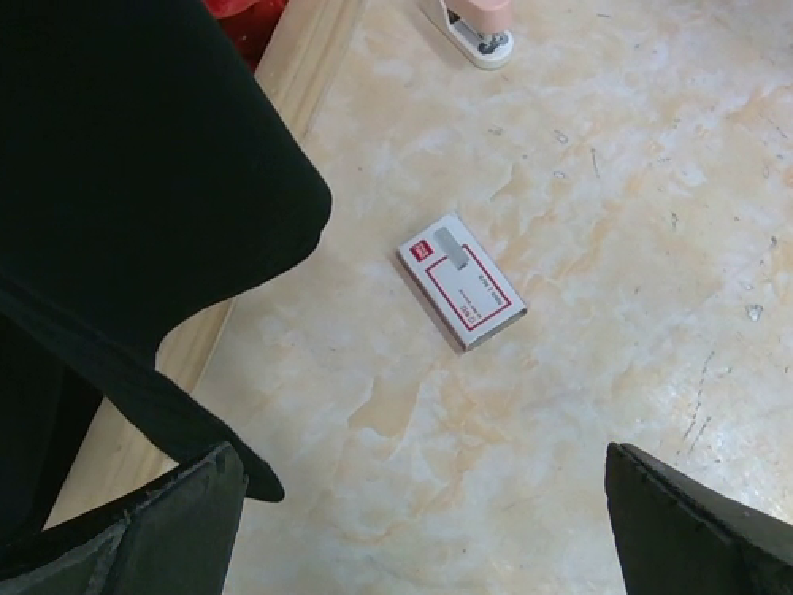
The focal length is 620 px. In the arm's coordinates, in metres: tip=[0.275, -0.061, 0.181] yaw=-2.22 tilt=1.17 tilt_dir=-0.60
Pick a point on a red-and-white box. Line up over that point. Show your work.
Red-and-white box: at (460, 284)
Going straight down, the gripper lands at: (467, 517)
Gap right in the picture ≈ 0.001 m
Gap up in the picture ≈ 0.118 m
Picture right, in the arm's axes = (cos(yaw), sin(yaw)) = (cos(-2.22), sin(-2.22)) = (-0.605, -0.797)
Picture up, in the arm's axes = (-sin(yaw), cos(yaw)) = (0.797, -0.605)
Move = gap right × picture right + gap up × picture up = 0.001 × (-0.605, -0.797) + 0.118 × (0.797, -0.605) = (0.093, -0.072) m
New position = tip + move = (0.275, -0.061) + (0.093, -0.072) = (0.368, -0.133) m
Length of the move = √(0.093² + (-0.072)²) = 0.118 m
Already lined up (within 0.02 m)? 0.118 ≥ 0.02, so no
